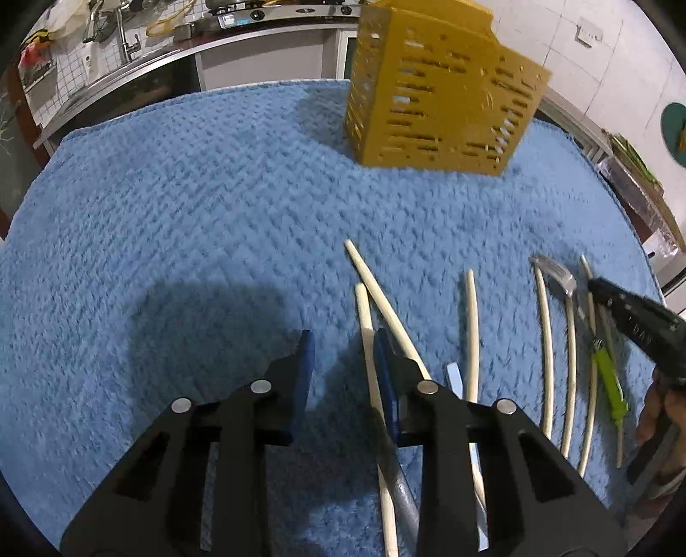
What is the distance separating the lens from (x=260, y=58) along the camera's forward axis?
0.724 m

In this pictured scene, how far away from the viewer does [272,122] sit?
22.6cm

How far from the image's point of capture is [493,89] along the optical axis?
0.139 meters

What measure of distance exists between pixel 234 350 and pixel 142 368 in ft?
0.194

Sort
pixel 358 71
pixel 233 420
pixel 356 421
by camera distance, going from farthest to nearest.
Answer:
1. pixel 358 71
2. pixel 356 421
3. pixel 233 420

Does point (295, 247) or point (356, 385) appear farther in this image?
point (295, 247)

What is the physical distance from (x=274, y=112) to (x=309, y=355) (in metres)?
0.250

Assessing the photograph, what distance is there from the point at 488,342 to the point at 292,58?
1180mm

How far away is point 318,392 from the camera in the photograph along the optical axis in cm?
11.8

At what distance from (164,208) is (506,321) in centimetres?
25.4

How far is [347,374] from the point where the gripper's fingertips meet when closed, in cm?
1.6

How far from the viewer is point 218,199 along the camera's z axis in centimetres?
17.0

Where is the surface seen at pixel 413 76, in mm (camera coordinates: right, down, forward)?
(47, -129, 134)

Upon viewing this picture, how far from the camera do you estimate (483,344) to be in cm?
13.7

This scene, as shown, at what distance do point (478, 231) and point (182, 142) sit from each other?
28.1 centimetres

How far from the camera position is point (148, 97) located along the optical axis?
565mm

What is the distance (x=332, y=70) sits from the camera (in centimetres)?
93.5

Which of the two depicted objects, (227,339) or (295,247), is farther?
(295,247)

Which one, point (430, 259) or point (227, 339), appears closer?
point (227, 339)

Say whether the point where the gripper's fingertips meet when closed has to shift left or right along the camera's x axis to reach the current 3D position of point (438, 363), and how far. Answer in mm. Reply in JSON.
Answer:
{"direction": "right", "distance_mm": 52}

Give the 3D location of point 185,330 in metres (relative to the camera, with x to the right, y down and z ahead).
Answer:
(-0.085, 0.031, 0.124)

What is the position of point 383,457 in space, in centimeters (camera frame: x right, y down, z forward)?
(1.9, 8.7, 10.2)

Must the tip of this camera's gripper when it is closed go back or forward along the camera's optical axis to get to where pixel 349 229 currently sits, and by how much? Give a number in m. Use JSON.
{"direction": "forward", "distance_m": 0.036}

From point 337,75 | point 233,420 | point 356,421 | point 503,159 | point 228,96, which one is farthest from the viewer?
point 337,75

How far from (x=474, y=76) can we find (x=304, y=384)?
21.3 centimetres

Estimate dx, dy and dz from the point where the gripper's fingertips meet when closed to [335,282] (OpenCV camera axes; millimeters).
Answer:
(-4, -30, 17)

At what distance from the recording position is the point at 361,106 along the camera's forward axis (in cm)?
17.5
